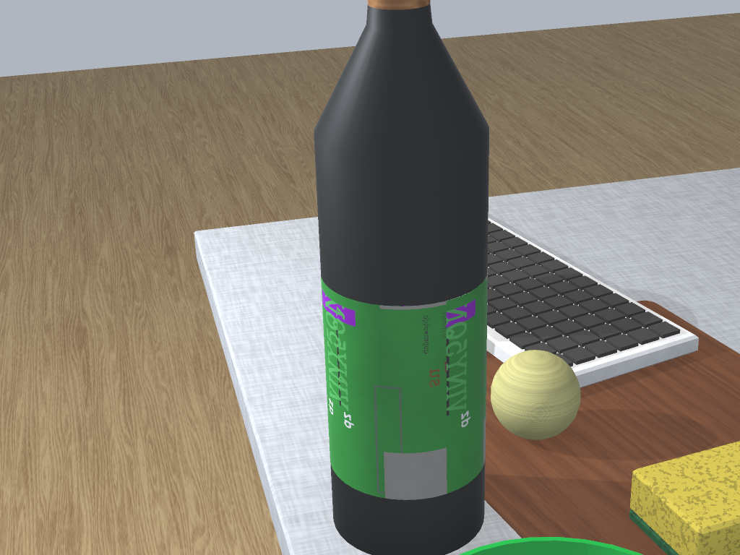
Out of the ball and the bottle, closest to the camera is the bottle.
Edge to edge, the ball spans 5.5 centimetres.
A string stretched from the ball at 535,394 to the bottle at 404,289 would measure 17.8 centimetres.
